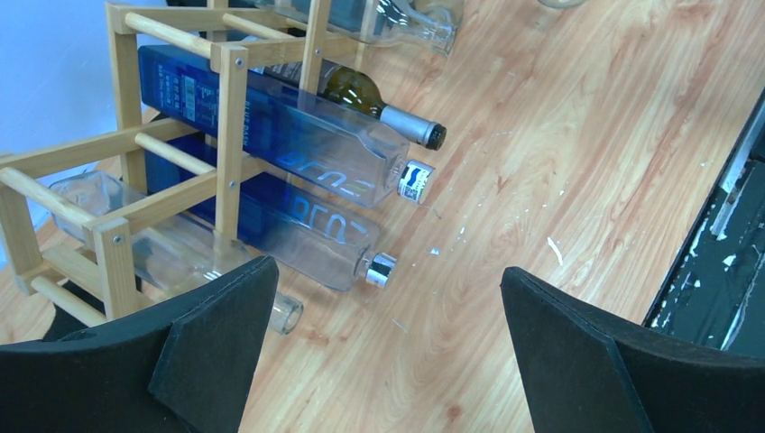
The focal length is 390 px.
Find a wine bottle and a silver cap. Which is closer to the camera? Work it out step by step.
Wine bottle: at (184, 254), depth ≈ 31.2 cm
Silver cap: at (383, 262), depth ≈ 37.6 cm
Comparison: 31.2 < 37.6
Closer: wine bottle
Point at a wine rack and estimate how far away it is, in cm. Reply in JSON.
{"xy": [229, 58], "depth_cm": 27.9}
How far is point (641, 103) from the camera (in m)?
0.481
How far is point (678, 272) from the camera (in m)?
0.417
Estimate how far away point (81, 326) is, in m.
0.456
